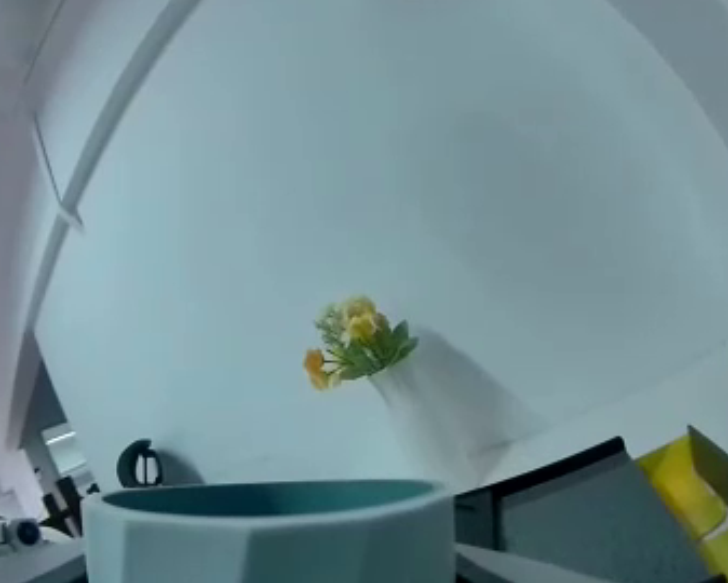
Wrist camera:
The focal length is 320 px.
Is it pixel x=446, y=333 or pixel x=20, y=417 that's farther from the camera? Pixel x=20, y=417
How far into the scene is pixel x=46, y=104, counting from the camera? 40.2 inches
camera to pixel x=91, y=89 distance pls 34.2 inches
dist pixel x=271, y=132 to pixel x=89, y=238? 34.7 inches
